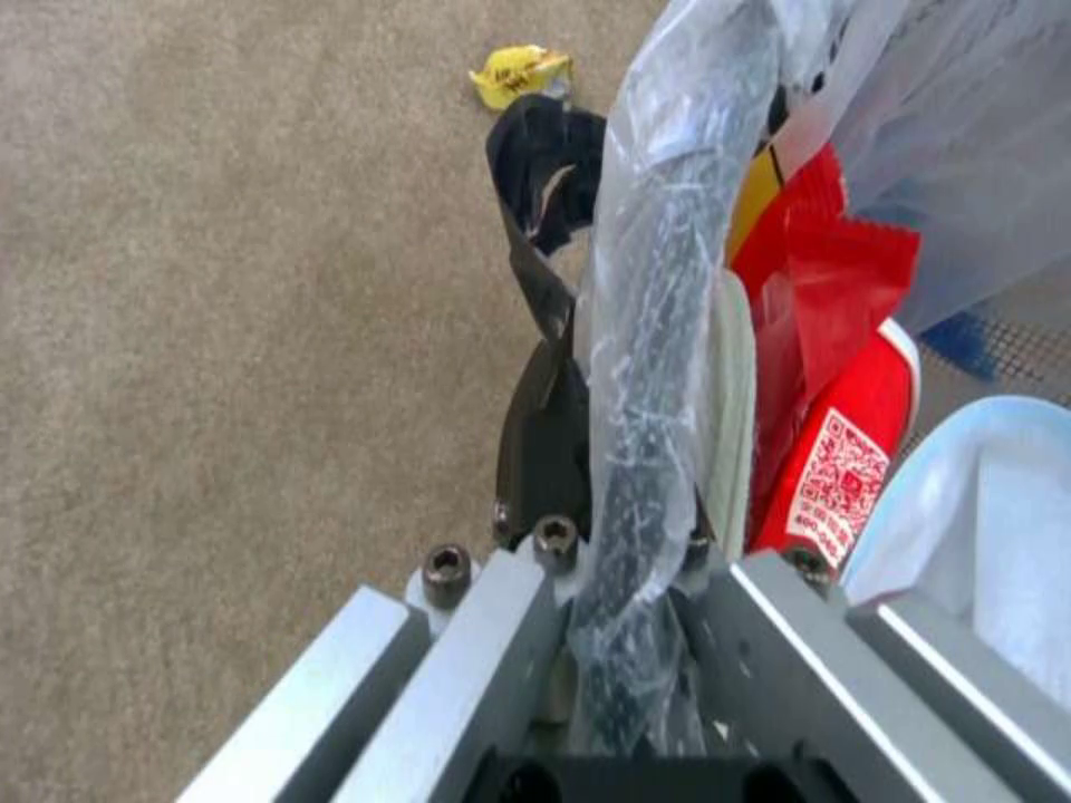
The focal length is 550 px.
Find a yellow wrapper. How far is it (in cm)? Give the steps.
Position in the image: (514, 70)
Edges: (474, 84), (571, 65)
Apparent span = √((571 - 474)² + (84 - 65)²) = 99 px
True span ≈ 9.0 cm
Distance = focal length × true span / apparent span = 550 × 9.0 / 99 = 50.0 cm
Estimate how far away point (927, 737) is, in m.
0.062
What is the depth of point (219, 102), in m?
0.445
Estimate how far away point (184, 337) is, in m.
0.376
